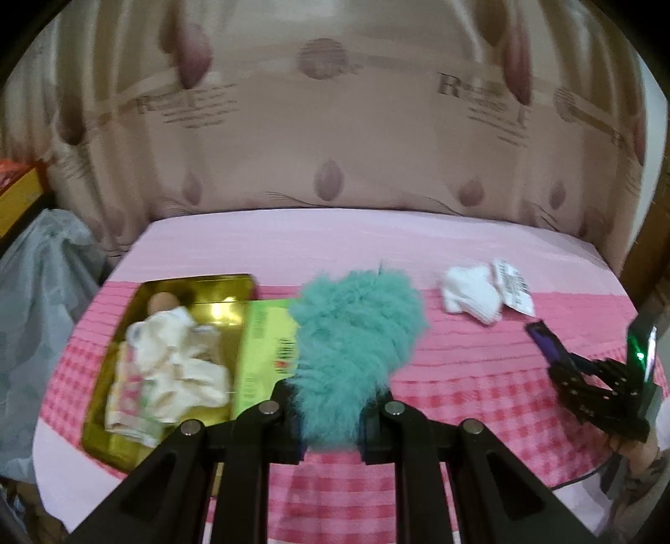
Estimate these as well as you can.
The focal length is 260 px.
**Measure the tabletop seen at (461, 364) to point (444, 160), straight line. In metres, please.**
Approx. 0.350 m.

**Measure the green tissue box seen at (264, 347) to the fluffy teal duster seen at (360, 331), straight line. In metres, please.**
Approx. 0.125 m.

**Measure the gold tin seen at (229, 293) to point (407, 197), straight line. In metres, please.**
Approx. 0.356 m.

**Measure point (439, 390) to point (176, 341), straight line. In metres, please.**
Approx. 0.249 m.

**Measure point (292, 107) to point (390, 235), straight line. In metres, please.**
Approx. 0.276 m.

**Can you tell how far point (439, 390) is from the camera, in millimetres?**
Approx. 228 mm.

